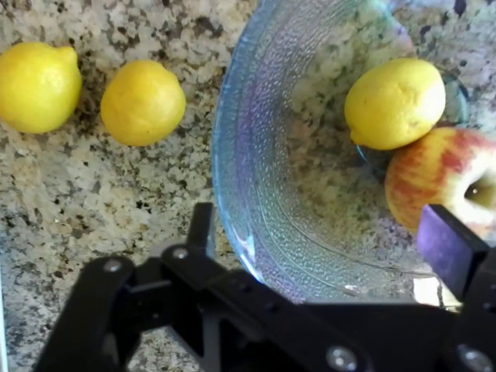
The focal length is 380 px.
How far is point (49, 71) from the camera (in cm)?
25.9
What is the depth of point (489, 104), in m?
0.296
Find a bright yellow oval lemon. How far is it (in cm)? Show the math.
Position in the image: (395, 103)
Endpoints: (380, 64), (408, 143)
Span in pixels = sqrt((408 - 380)^2 + (143 - 64)^2) = 84 px
True span ≈ 5.6 cm
Distance = focal length * true span / span in pixels = 380 * 5.6 / 84 = 25.3 cm
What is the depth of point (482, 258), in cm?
12.2
